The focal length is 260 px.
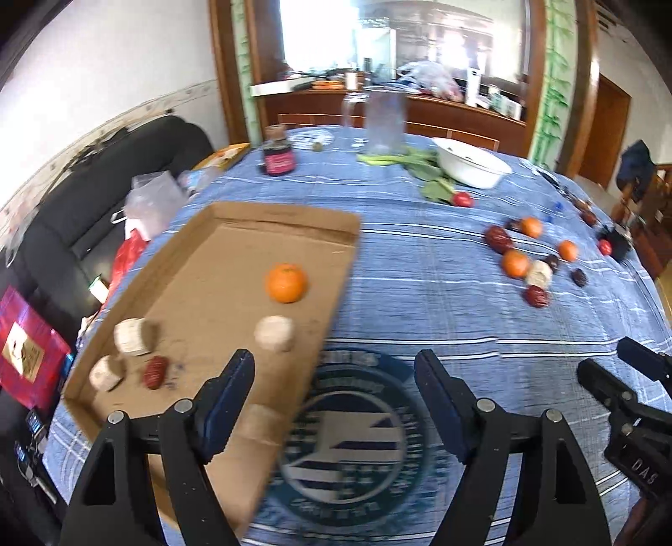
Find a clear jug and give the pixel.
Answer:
(384, 122)

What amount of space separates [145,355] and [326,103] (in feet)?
3.576

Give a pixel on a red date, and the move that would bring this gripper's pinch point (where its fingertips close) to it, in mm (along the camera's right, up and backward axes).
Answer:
[154, 372], offset (-148, -39, -35)

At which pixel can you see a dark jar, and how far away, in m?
(277, 153), 0.394 m

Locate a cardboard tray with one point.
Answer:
[235,219]

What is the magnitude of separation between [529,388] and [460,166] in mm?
341

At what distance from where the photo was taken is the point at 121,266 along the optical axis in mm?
505

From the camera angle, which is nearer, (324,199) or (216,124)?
(324,199)

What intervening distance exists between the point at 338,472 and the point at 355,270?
186mm

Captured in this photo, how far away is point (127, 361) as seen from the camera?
18.3 centimetres

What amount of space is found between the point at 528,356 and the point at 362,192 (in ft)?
0.995

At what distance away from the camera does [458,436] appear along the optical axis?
63mm

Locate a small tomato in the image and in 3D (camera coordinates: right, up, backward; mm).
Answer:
[462, 200], at (180, 117, -320)

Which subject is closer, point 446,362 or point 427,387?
point 427,387

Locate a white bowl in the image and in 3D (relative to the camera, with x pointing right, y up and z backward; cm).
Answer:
[471,166], at (21.8, 18.6, -34.2)

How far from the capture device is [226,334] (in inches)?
8.20

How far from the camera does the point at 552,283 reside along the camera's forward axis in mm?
236

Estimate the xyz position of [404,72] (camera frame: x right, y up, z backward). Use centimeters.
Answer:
(29.8, 90.0, -80.0)

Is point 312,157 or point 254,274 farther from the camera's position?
point 312,157

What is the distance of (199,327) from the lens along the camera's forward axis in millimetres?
212

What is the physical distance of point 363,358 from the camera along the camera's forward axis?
0.196m

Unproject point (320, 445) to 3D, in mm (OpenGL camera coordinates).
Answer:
(-10, -111, -151)

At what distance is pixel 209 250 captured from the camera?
0.951 feet
